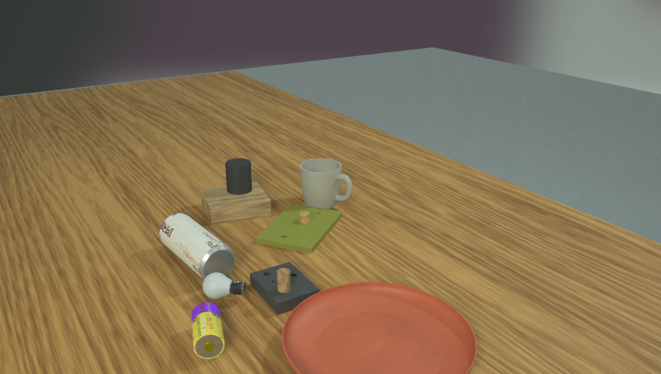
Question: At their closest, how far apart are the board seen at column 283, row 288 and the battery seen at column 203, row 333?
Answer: approx. 7 centimetres

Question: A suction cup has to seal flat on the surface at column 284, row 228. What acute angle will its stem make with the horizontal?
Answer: approx. 90 deg

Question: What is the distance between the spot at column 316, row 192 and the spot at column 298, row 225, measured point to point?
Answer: approx. 8 centimetres

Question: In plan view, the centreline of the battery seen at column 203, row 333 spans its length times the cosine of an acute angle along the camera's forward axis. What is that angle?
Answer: approx. 15 deg

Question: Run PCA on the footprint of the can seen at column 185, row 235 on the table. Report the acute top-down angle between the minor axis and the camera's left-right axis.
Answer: approx. 39 deg

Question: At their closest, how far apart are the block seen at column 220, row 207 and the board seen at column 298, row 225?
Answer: approx. 2 centimetres

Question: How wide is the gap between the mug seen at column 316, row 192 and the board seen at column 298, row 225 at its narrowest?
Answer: approx. 1 centimetre

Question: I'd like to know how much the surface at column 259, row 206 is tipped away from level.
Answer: approx. 89 deg

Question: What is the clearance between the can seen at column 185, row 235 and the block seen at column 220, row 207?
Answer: approx. 6 centimetres

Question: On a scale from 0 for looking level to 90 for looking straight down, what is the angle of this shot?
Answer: approx. 23 deg

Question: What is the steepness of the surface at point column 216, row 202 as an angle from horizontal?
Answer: approx. 0 deg

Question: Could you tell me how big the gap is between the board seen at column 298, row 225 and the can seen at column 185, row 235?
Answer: approx. 7 centimetres

